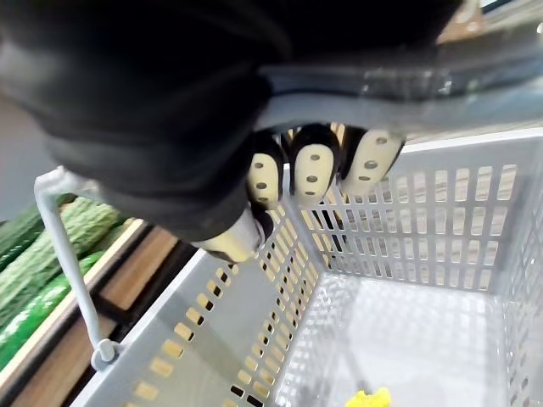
**What's the z-distance of the basket floor at pixel (399, 326) from the camera?**
0.284 m

**What's the z-distance of the spot at (299, 370) from the camera?**
0.296 m

**What's the z-distance of the basket handle at pixel (406, 72) from the camera?**
0.051 m

**What's the z-distance of the spot at (496, 354) from the camera?**
0.232 m

**What's the z-distance of the spot at (342, 365) from the camera?**
0.282 m

**What's the z-distance of the spot at (228, 392) from the camera?**
0.229 m

**What depth would a depth sensor at the camera report for the spot at (512, 349)?**
0.209 m

